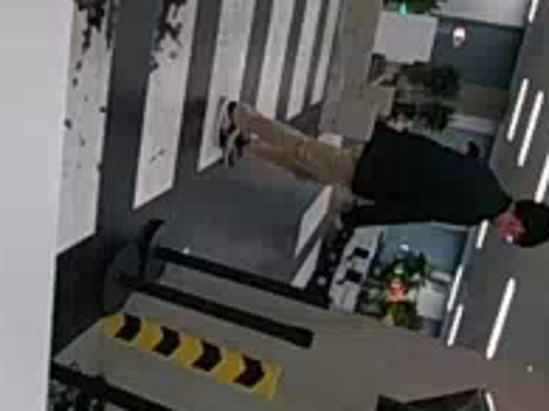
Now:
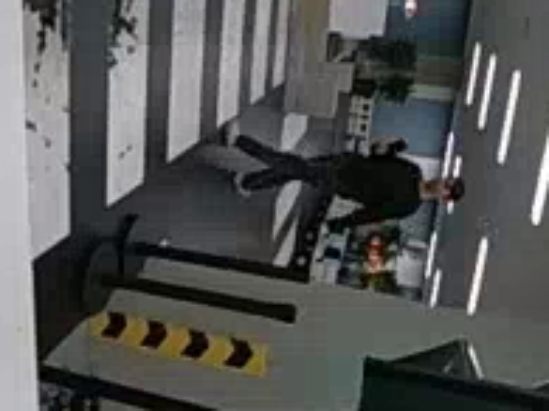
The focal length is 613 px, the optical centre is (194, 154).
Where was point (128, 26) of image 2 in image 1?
[172, 32]
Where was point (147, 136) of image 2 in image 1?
[181, 142]
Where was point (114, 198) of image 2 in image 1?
[141, 201]
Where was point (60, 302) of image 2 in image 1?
[78, 299]
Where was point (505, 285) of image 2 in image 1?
[529, 330]
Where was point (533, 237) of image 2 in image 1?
out of view
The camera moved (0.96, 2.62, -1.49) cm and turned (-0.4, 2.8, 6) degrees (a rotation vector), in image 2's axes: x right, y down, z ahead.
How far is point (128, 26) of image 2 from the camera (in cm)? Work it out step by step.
In image 1: (172, 32)
Lens distortion: small
With the camera's turn undone = (172, 32) rotated by (0.4, -2.8, -6) degrees = (129, 32)
Parallax in y = 32 - 26 = 6 px, too small to triangulate
Estimated depth: about 269.8 cm
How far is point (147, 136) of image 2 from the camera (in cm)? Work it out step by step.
In image 1: (181, 142)
Lens distortion: small
With the camera's turn undone = (181, 142) rotated by (0.4, -2.8, -6) degrees = (150, 141)
Parallax in y = 141 - 136 = 5 px, too small to triangulate
Estimated depth: about 309.0 cm
